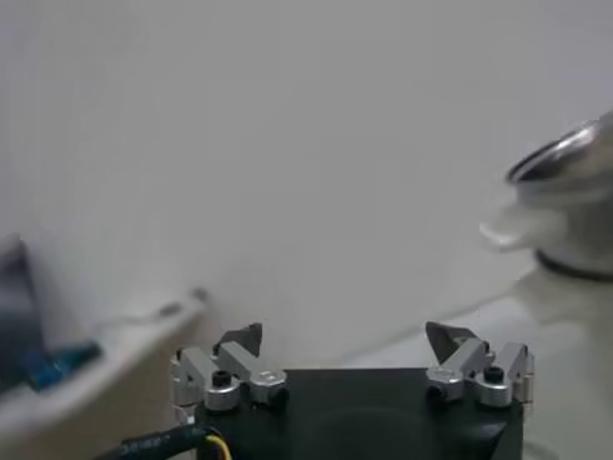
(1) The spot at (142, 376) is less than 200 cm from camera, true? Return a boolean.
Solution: True
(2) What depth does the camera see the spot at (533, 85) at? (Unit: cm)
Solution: 58.8 cm
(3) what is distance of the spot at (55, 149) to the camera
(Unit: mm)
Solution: 749 mm
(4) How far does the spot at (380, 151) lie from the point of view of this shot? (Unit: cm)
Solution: 64.4 cm
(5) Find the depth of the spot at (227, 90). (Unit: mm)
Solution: 677 mm
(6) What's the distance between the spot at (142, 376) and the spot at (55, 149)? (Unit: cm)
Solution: 44.2 cm
